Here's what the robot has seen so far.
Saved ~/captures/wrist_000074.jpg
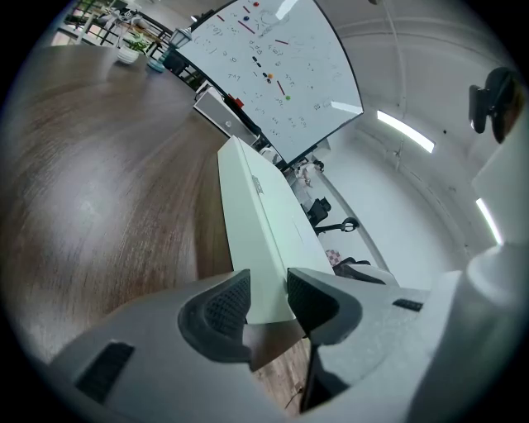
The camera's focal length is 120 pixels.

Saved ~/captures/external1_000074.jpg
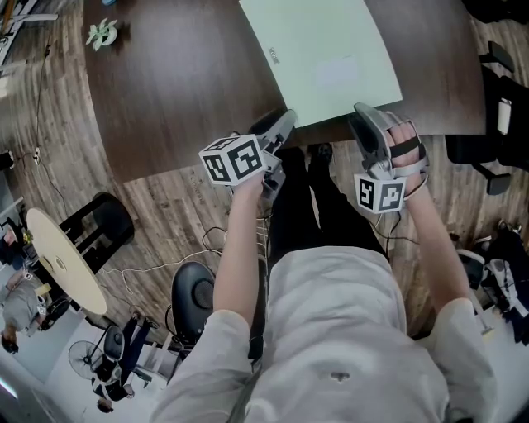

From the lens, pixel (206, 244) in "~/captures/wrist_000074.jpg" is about twelve centimetres away.
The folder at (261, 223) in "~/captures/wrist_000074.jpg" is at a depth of thirteen centimetres.
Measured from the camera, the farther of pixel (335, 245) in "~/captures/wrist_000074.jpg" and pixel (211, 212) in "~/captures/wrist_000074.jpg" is pixel (335, 245) in "~/captures/wrist_000074.jpg".
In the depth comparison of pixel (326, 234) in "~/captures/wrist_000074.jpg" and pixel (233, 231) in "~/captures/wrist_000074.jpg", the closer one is pixel (233, 231) in "~/captures/wrist_000074.jpg".
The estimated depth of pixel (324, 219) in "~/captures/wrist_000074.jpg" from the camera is three hundred eight centimetres.
